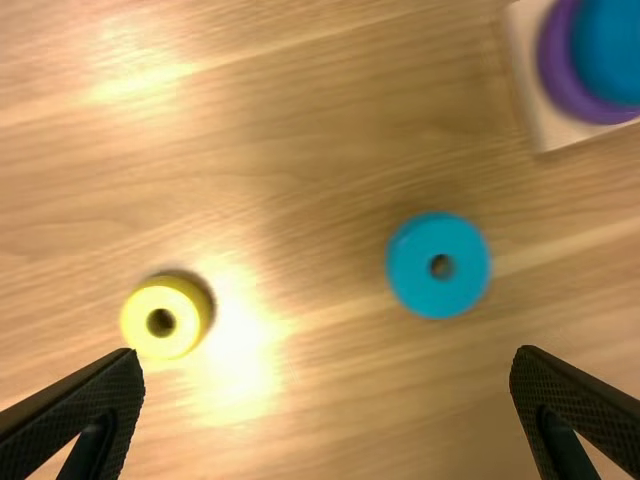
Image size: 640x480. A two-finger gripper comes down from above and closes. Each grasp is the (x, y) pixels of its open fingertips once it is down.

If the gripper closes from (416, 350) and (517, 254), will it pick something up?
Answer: No

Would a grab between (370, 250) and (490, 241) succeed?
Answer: Yes

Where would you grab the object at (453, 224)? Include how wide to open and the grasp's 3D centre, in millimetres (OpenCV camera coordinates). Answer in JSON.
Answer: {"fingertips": [[401, 322], [463, 201]], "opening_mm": 83, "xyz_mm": [66, 15, 238]}

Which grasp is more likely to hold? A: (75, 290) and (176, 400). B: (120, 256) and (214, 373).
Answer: B

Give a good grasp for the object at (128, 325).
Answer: [[131, 270], [212, 354]]

